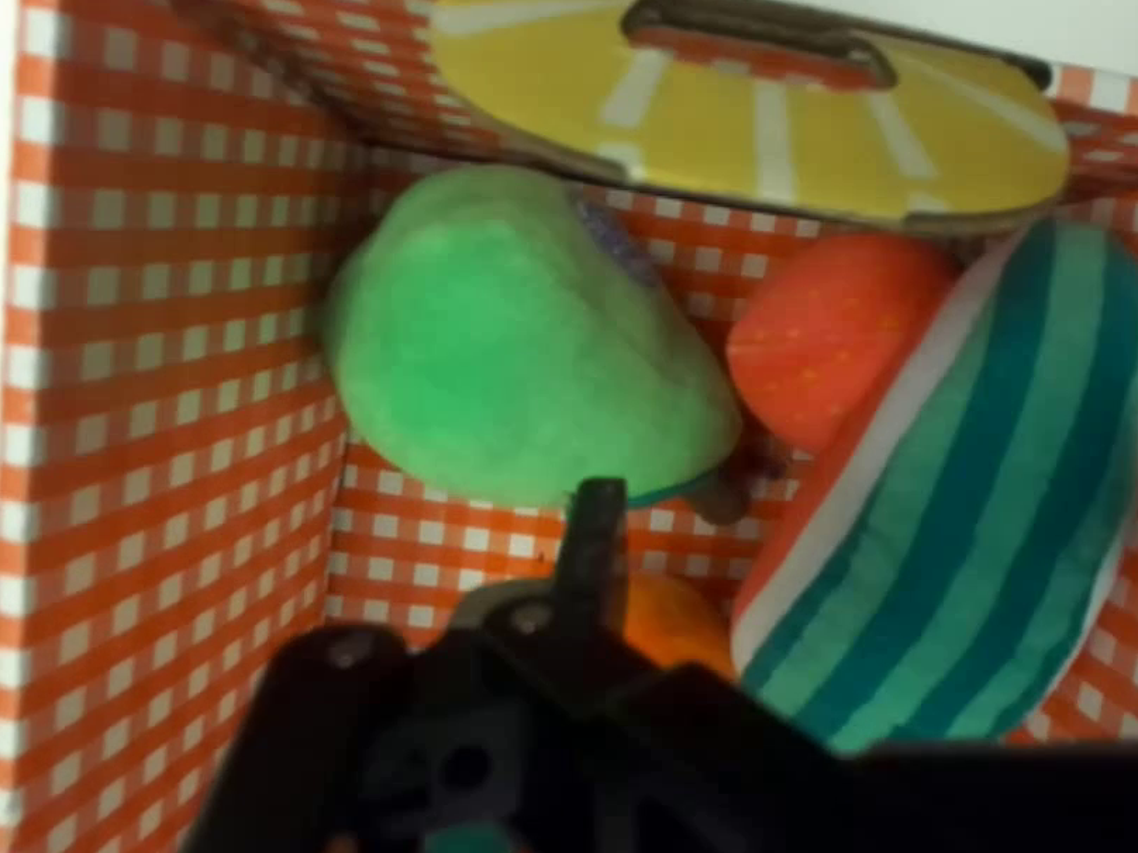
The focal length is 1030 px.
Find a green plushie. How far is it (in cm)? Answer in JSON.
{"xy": [513, 335], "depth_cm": 17.5}
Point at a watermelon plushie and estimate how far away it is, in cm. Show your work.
Pixel: (964, 504)
Edges: (862, 425), (1113, 575)
Span in the image = √((1113 - 862)² + (575 - 425)²) = 292 px
Actual span ≈ 4.6 cm
Distance from the camera = focal length · actual span / span in the image = 1030 · 4.6 / 292 = 16.2 cm
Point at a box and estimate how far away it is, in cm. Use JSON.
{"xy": [131, 335], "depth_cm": 15.4}
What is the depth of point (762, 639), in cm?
19.2
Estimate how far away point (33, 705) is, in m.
0.15
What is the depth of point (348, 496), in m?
0.24
